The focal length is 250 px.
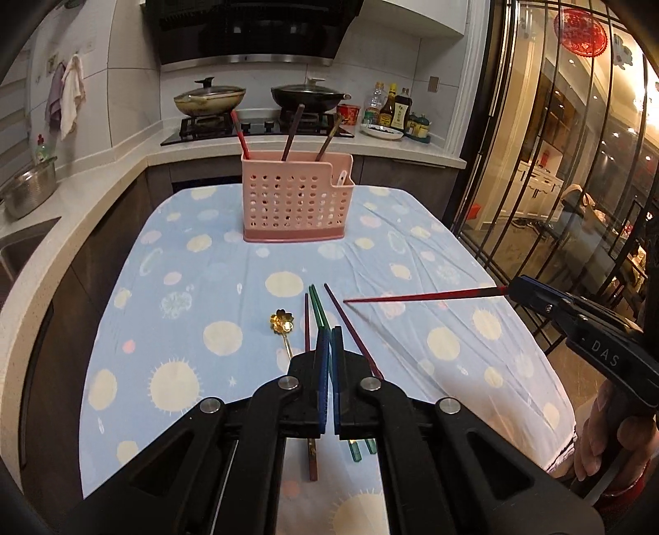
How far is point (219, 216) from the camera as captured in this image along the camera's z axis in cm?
47.0

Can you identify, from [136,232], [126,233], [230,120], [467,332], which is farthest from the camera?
[230,120]

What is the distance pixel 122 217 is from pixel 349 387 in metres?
0.748

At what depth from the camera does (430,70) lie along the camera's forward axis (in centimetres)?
101.8

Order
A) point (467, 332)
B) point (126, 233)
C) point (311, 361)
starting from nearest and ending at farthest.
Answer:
1. point (311, 361)
2. point (467, 332)
3. point (126, 233)

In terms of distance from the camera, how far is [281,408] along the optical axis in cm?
6.8

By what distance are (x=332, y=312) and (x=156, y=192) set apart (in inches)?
31.77

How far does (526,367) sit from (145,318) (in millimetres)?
559

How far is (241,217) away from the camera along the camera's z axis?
0.475 metres

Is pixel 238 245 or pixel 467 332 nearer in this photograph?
pixel 467 332

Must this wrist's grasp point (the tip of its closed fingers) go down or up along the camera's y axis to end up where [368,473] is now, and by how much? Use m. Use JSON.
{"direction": "down", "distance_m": 0.161}

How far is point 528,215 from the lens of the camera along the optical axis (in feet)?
9.016

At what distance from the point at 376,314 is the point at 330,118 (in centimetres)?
95.9

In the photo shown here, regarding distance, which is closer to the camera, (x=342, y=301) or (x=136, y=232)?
(x=342, y=301)

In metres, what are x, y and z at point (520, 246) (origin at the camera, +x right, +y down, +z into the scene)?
(2.065, -0.226, 2.180)

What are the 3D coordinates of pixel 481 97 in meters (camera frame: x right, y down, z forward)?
(0.691, -0.777, 0.809)

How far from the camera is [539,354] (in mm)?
301

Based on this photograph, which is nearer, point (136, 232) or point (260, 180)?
point (260, 180)

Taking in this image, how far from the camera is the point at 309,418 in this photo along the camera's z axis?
0.065m

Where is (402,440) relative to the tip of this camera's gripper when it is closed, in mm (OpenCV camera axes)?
(19, 9, -79)

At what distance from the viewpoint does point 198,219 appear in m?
0.454

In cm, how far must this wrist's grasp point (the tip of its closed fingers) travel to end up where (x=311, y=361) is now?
3.9

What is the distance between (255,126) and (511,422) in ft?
3.869

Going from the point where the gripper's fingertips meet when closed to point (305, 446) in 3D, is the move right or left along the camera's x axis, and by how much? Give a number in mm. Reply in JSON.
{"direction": "left", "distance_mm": 23}

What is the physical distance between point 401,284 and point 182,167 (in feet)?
2.550

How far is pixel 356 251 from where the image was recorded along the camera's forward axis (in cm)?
44.0

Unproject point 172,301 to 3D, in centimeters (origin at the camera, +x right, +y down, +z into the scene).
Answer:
(-21.6, 4.7, 29.9)
